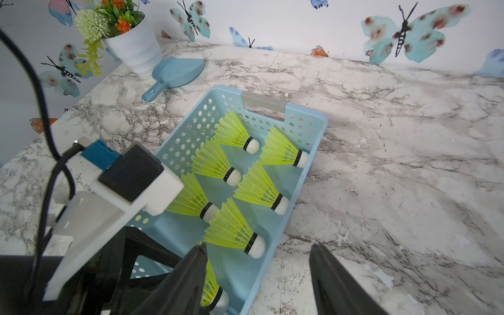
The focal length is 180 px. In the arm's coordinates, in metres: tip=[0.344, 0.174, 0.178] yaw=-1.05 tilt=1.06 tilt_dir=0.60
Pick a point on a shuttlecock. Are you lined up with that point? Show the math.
Shuttlecock: pixel (230, 233)
Going straight down, the gripper lands at: (268, 268)
Offset right in the image ~ -0.057 m
Offset up in the image ~ 0.044 m
Image right, in the arm's axes = (cos(yaw), sin(yaw)) = (cos(-1.05), sin(-1.05)) = (0.498, -0.867)
Image up, in the arm's axes = (-sin(yaw), cos(yaw)) = (0.867, 0.498)
Move = offset right * image right + offset up * image up = -0.057 * (0.498, -0.867) + 0.044 * (0.867, 0.498) = (0.010, 0.071) m
Goal = tip + move = (0.344, 0.174) + (0.010, 0.071) = (0.354, 0.245) m
Length of the move = sqrt(0.010**2 + 0.071**2) = 0.072 m
Lined up (within 0.02 m)? 0.072 >= 0.02, so no
